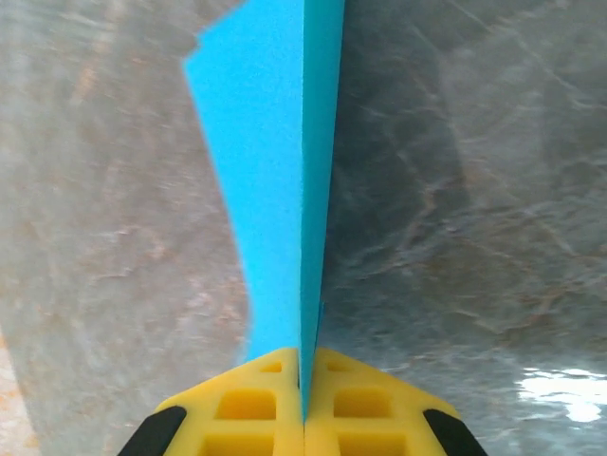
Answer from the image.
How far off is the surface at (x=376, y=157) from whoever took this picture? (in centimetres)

10.8 centimetres.

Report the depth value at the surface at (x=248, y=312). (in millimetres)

158 millimetres.

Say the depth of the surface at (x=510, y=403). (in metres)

0.100 metres.

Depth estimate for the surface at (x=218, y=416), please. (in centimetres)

6.5 centimetres.

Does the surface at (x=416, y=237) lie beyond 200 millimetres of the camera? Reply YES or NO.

NO.

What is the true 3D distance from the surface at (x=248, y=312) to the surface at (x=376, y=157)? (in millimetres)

86 millimetres.

